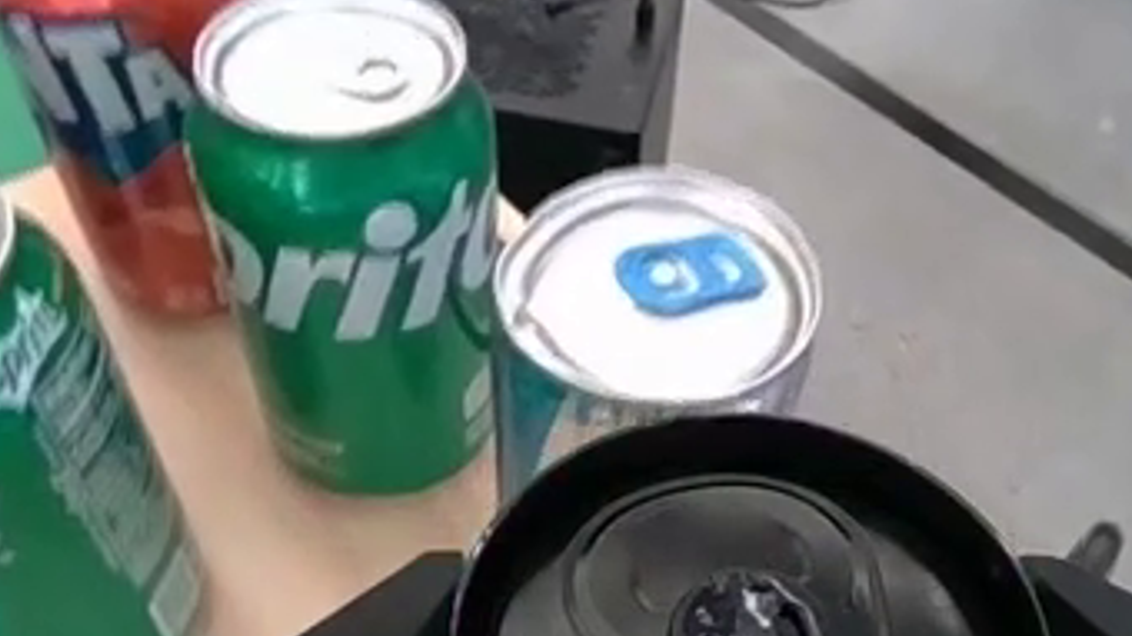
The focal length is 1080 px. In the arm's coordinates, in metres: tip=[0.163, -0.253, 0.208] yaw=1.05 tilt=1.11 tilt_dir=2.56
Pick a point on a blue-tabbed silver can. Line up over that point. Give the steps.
Blue-tabbed silver can: pixel (654, 314)
Spot straight below the gripper: (745, 603)
Gap right in the picture: about -0.006 m
Gap up in the picture: about 0.065 m
Picture right, in the arm's axes = (cos(yaw), sin(yaw)) = (cos(1.05), sin(1.05)) = (0.498, 0.867)
Picture up, in the arm's axes = (-sin(yaw), cos(yaw)) = (-0.867, 0.498)
Move = gap right * picture right + gap up * picture up = -0.006 * (0.498, 0.867) + 0.065 * (-0.867, 0.498) = (-0.059, 0.027) m
Target = tip + move = (0.163, -0.253) + (-0.059, 0.027) = (0.104, -0.226) m
Length of the move = sqrt((-0.059)^2 + 0.027^2) = 0.065 m
Lined up before moving (within 0.02 m)? 0.065 >= 0.02, so no
